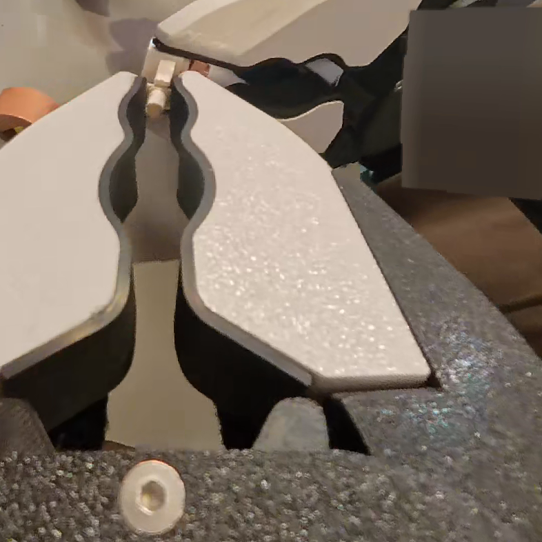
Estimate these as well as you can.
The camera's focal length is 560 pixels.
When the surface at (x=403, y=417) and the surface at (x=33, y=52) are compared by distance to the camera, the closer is the surface at (x=403, y=417).
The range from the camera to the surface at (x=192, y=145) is 9.7 cm.
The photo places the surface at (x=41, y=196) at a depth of 8.3 cm.
